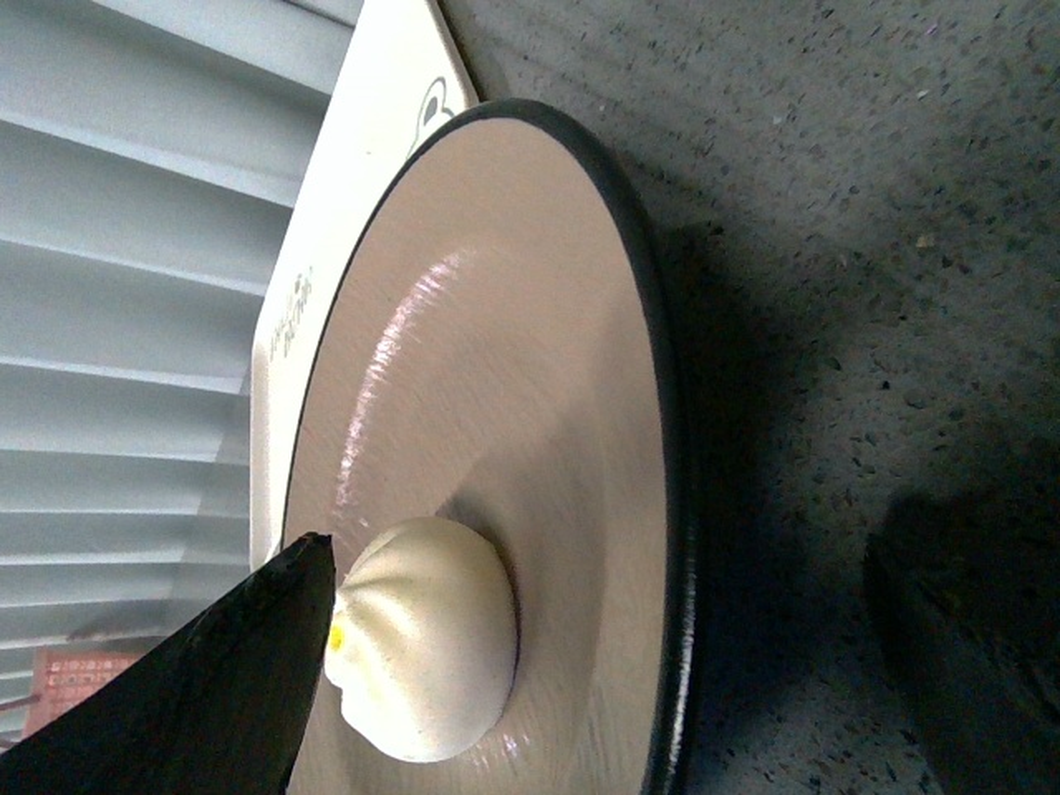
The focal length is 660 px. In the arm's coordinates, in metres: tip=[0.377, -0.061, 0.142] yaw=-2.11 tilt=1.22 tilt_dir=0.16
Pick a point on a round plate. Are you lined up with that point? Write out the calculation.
Round plate: pixel (491, 390)
Going straight down, the gripper lands at: (628, 556)
Gap right in the image ≈ -0.080 m
Gap up in the image ≈ 0.050 m
Image right, in the arm's axes = (cos(yaw), sin(yaw)) = (cos(-2.11), sin(-2.11)) = (-0.513, -0.858)
Image up, in the arm's axes = (-sin(yaw), cos(yaw)) = (0.858, -0.513)
Move = gap right × image right + gap up × image up = -0.080 × (-0.513, -0.858) + 0.050 × (0.858, -0.513) = (0.084, 0.043) m
New position = tip + move = (0.377, -0.061) + (0.084, 0.043) = (0.461, -0.018) m
Distance to move = √(0.084² + 0.043²) = 0.094 m
Lined up (within 0.02 m)? 0.094 ≥ 0.02, so no
